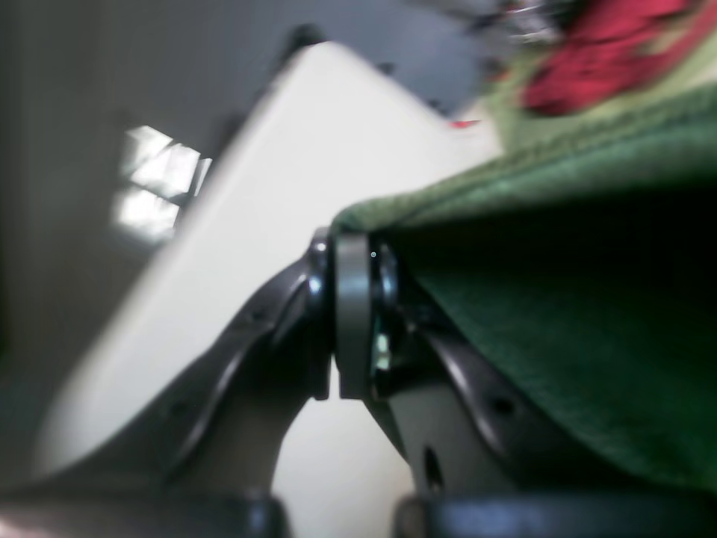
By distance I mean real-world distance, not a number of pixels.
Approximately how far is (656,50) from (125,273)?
126.96 inches

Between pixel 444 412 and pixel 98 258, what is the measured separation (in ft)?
11.130

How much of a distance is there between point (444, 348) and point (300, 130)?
487 millimetres

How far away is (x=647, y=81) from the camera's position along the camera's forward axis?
576 mm

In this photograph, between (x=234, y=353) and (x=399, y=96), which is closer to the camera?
(x=234, y=353)

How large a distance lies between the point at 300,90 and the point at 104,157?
2.587 meters

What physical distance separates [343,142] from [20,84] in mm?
2711

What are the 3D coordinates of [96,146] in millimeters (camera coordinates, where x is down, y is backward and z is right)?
(-774, -2521, -1660)

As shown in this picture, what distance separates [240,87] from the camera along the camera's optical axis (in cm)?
237.8

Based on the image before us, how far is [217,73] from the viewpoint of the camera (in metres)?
2.347

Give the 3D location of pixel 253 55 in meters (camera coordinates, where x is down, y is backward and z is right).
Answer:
(-1.205, -2.285, -0.594)

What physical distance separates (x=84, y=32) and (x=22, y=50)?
363 mm

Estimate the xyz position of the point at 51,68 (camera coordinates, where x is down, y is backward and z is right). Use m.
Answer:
(-1.140, -2.244, -1.747)

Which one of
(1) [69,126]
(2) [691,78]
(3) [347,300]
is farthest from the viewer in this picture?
(1) [69,126]

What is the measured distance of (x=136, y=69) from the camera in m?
2.321

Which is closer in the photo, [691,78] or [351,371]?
[351,371]

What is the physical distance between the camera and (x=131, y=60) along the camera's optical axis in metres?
2.296

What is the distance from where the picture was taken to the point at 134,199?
271.6cm

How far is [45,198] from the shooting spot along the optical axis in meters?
2.605

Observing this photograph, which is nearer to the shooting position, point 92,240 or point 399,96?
point 399,96

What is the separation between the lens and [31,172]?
2.508 metres

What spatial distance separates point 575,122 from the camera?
67.9 centimetres

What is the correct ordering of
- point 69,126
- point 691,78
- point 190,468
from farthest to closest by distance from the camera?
point 69,126, point 691,78, point 190,468
